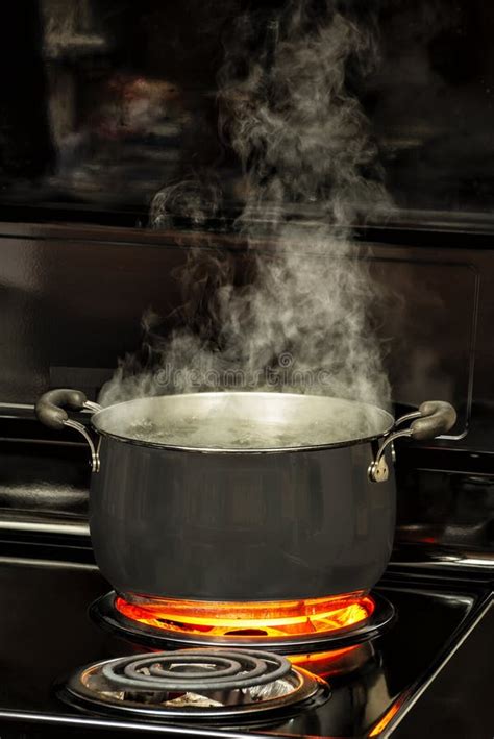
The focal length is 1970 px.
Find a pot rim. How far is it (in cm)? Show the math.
Location: (247, 451)
Endpoints: (95, 430), (393, 426)
Span in the image = √((393 − 95)² + (430 − 426)²) = 298 px
Real span ≈ 24.9 cm
Depth = focal length × real span / span in the image = 1970 × 24.9 / 298 = 164.6 cm
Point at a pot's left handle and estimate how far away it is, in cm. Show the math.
Location: (60, 416)
Endpoints: (48, 391), (99, 466)
Span in the image = √((99 − 48)² + (466 − 391)²) = 91 px
Real span ≈ 7.8 cm
Depth = focal length × real span / span in the image = 1970 × 7.8 / 91 = 168.9 cm
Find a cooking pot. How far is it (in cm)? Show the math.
Location: (243, 493)
Endpoints: (90, 493), (393, 493)
Span in the image = 393 − 90 = 303 px
Real span ≈ 24.3 cm
Depth = focal length × real span / span in the image = 1970 × 24.3 / 303 = 158.0 cm
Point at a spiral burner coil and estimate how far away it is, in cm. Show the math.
Location: (193, 686)
Endpoints: (59, 688), (326, 684)
Span in the image = √((326 − 59)² + (688 − 684)²) = 267 px
Real span ≈ 19.8 cm
Depth = focal length × real span / span in the image = 1970 × 19.8 / 267 = 146.1 cm
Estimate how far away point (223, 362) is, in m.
1.829
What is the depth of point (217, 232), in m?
1.813
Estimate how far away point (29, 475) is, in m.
1.881
